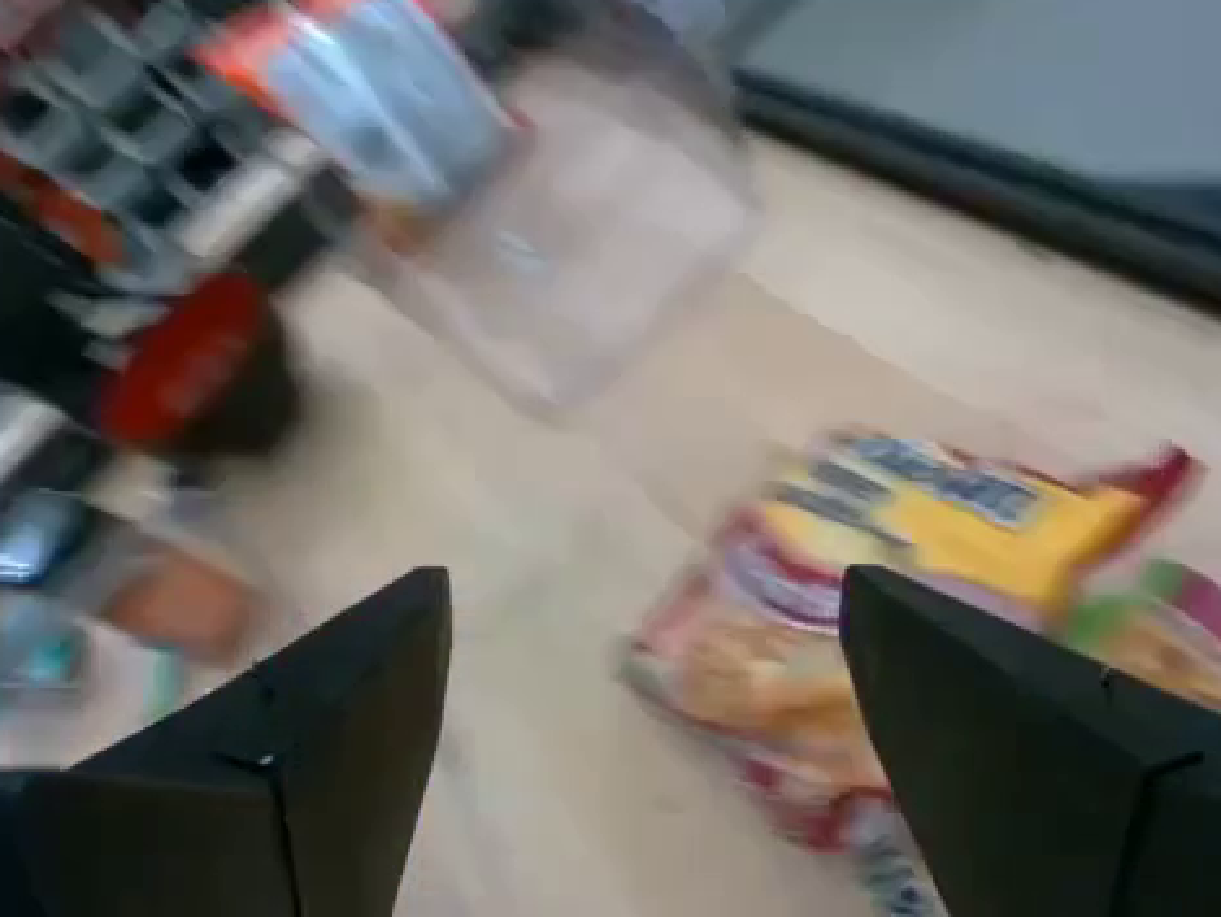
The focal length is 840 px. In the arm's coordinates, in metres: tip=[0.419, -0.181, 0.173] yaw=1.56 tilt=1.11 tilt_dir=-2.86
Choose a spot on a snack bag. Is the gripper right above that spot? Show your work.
Snack bag: pixel (926, 510)
Going straight down, the gripper lands at: (852, 801)
Offset right in the image ≈ 0.032 m
Offset up in the image ≈ 0.061 m
Image right, in the arm's axes = (cos(yaw), sin(yaw)) = (cos(1.56), sin(1.56)) = (0.011, 1.000)
Image up, in the arm's axes = (-sin(yaw), cos(yaw)) = (-1.000, 0.011)
Move = offset right * image right + offset up * image up = 0.032 * (0.011, 1.000) + 0.061 * (-1.000, 0.011) = (-0.061, 0.033) m
New position = tip + move = (0.419, -0.181) + (-0.061, 0.033) = (0.358, -0.148) m
Distance to move = sqrt((-0.061)^2 + 0.033^2) = 0.069 m
Lined up (within 0.02 m)? 0.069 >= 0.02, so no
